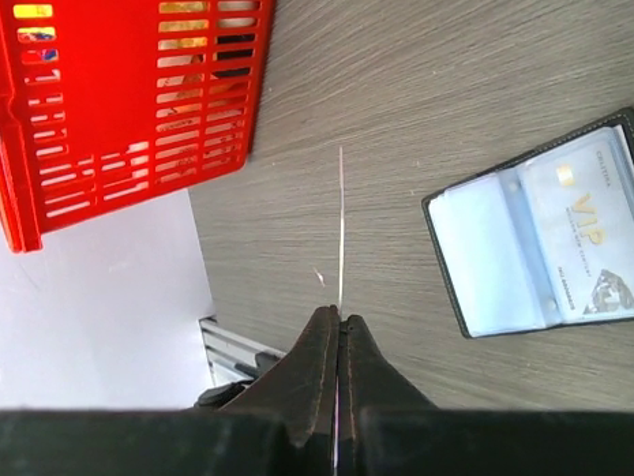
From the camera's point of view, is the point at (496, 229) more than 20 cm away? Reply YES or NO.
YES
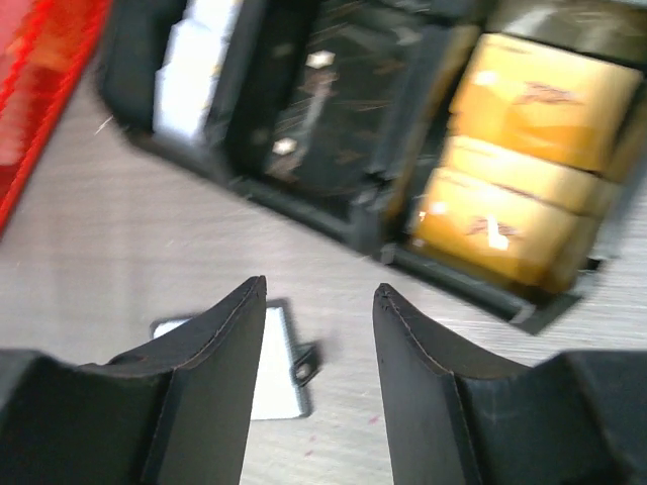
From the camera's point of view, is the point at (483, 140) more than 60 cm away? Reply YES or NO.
NO
